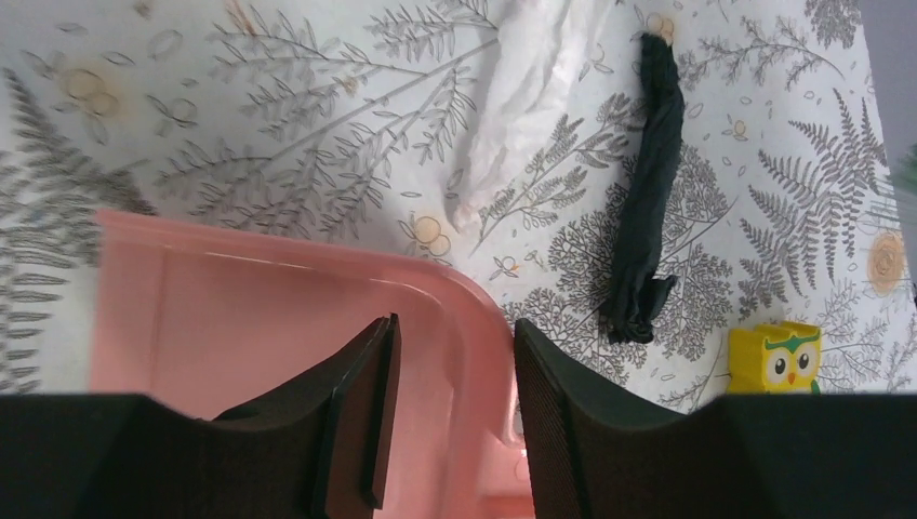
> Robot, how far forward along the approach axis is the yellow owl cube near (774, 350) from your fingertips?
3.3 cm
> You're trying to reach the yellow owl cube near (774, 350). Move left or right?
right
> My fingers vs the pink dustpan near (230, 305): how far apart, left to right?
7.1 cm left
